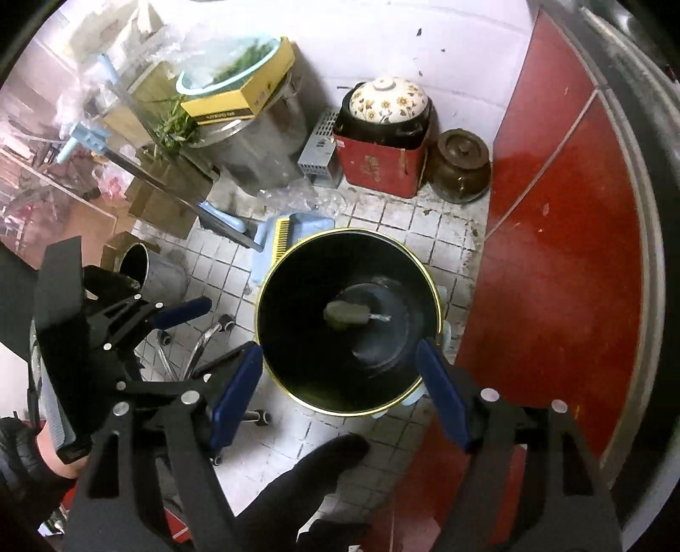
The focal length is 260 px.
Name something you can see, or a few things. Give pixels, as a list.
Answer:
- stick [347, 316]

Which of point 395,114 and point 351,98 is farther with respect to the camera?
point 351,98

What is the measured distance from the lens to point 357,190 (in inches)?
36.44

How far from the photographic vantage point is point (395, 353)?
0.464 metres

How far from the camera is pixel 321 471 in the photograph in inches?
23.54

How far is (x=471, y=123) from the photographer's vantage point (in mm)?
702

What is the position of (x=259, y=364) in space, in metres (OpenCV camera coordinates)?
(-0.034, 0.036, 0.101)

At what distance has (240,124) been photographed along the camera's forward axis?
60.3 cm

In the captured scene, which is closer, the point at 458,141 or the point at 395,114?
the point at 395,114

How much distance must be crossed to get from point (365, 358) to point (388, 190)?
611 mm

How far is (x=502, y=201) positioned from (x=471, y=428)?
65.7 cm

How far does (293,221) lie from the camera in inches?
34.88

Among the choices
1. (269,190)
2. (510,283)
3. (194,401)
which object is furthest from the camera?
(269,190)

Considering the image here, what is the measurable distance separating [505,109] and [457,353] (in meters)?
0.769

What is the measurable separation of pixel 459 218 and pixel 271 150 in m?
0.675

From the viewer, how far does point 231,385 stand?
3.11 inches

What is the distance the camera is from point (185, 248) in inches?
40.72

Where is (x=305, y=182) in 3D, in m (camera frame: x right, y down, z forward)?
(-0.135, -0.356, 0.923)
